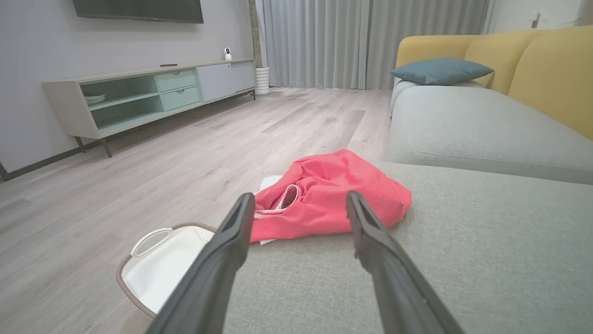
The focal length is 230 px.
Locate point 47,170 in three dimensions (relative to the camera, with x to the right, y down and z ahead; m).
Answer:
(-1.613, 0.022, 1.443)

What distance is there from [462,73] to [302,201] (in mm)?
1715

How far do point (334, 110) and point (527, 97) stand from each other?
1.593 meters

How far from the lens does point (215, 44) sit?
2.844 metres

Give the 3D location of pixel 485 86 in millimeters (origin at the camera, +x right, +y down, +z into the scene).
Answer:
(1336, -574, 1611)

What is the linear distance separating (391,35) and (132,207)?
366.9 cm

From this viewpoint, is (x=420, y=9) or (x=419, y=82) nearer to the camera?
(x=419, y=82)

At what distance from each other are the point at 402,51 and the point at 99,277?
3078 millimetres

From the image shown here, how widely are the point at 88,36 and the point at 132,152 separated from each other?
888 millimetres

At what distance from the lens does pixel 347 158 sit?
1.306ft

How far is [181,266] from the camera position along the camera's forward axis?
2.032 feet

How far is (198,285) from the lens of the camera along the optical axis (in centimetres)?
6.2

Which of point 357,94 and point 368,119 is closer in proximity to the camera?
point 368,119

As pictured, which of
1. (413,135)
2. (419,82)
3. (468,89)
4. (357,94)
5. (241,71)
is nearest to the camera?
(413,135)

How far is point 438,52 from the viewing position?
2.417 metres

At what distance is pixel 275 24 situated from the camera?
3.765 m

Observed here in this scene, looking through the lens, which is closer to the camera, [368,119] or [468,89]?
[468,89]

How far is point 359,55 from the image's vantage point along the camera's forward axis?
350.3 cm

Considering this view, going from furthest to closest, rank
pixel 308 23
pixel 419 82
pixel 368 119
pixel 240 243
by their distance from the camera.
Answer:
pixel 308 23, pixel 368 119, pixel 419 82, pixel 240 243

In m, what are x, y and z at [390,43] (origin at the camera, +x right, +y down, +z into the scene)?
(1.338, -1.757, 3.330)

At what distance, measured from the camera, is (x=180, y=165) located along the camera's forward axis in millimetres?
1416

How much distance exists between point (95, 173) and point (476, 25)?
4.224 metres

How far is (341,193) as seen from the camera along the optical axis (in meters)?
0.298
